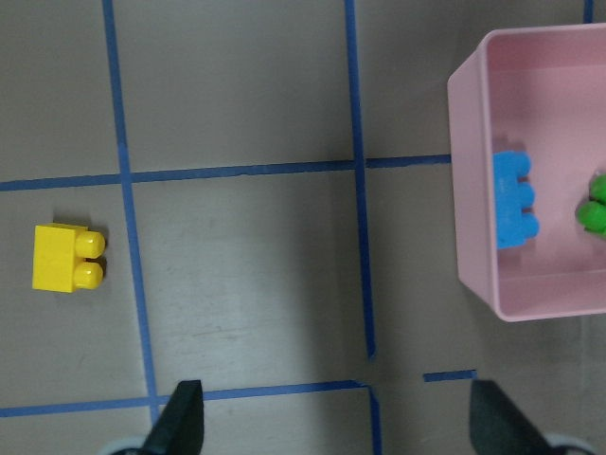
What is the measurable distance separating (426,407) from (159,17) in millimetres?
498

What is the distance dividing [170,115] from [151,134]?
2.7 cm

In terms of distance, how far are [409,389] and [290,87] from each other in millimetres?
348

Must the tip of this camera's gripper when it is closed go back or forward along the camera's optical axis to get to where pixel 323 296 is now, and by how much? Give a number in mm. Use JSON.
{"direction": "forward", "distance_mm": 311}

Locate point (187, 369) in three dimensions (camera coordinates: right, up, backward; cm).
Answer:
(-12.6, -15.0, -47.3)

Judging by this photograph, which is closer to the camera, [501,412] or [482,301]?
[501,412]

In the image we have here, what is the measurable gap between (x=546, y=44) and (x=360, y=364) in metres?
0.357

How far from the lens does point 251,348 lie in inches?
18.64

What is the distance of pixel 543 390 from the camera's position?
0.492 m

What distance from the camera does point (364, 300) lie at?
473 millimetres

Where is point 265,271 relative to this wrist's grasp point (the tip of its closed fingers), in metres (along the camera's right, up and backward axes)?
(-0.055, 0.013, -0.306)

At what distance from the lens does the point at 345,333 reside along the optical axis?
476 millimetres

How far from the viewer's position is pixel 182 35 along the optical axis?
43.9 centimetres

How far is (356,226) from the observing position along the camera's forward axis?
0.465m

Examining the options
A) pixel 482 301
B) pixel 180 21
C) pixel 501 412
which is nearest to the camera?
pixel 501 412

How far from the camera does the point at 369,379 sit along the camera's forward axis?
0.482 meters

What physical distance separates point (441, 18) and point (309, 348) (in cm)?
37.1

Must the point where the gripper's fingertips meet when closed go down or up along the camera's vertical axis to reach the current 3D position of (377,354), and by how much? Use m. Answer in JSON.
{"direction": "down", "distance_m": 0.080}

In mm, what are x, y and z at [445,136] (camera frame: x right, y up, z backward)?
(147, 98, -460)

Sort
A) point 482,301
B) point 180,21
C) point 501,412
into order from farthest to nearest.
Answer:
1. point 482,301
2. point 180,21
3. point 501,412

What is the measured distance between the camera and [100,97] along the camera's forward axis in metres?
0.442

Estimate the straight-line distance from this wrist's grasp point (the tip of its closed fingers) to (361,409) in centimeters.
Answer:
35.7

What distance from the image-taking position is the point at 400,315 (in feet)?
1.563

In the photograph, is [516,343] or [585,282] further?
[516,343]

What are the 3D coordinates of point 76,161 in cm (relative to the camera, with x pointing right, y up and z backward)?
(-23.3, 6.9, -44.7)

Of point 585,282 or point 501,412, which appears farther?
point 585,282

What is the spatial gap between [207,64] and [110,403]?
14.65 inches
